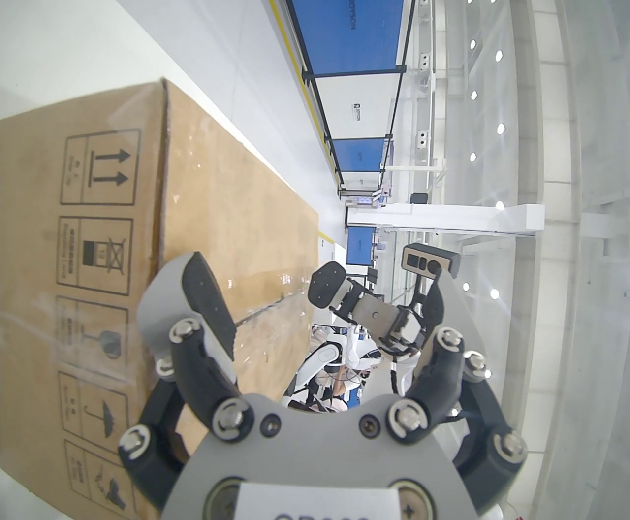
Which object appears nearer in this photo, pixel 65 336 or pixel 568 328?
pixel 65 336

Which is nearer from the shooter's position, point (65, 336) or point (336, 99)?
point (65, 336)

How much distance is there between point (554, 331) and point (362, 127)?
4564mm

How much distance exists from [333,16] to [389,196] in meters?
4.416

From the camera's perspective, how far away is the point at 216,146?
0.409 ft

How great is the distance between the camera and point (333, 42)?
2.275 metres

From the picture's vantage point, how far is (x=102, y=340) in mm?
99

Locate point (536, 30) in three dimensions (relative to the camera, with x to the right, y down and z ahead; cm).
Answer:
(351.3, -377.3, 326.0)

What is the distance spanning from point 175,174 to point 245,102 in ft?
6.106

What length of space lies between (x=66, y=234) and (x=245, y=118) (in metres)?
1.810

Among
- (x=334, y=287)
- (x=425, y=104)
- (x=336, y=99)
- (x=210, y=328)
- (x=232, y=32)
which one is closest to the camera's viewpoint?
(x=210, y=328)

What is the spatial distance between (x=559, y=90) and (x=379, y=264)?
15.919ft

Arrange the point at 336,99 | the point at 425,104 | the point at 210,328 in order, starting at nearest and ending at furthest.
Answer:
the point at 210,328
the point at 336,99
the point at 425,104

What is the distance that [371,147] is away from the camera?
4188 millimetres

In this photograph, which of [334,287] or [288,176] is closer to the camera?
[334,287]

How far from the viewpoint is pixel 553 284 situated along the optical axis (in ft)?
11.873

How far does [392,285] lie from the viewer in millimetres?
6337

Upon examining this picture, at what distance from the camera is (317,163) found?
12.409 feet

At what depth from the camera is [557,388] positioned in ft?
11.597

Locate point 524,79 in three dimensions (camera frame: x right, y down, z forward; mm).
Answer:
(3492, -3130, 3677)

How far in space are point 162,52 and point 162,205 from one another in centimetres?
29.2

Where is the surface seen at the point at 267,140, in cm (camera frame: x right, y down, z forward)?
(-45.1, -100.6, 195.5)

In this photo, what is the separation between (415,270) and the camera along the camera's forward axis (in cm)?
30.9
